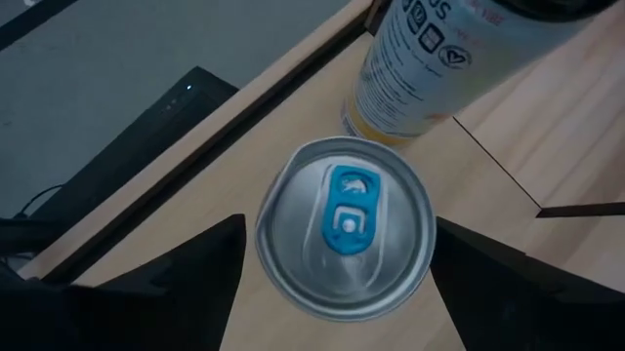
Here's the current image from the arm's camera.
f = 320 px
- Distance, please: fingertips to the can located at (x=346, y=224). Answer in millimeters. Use a full sentence.
- The separation between the fingertips and the can located at (x=346, y=224) measures 26 millimetres.
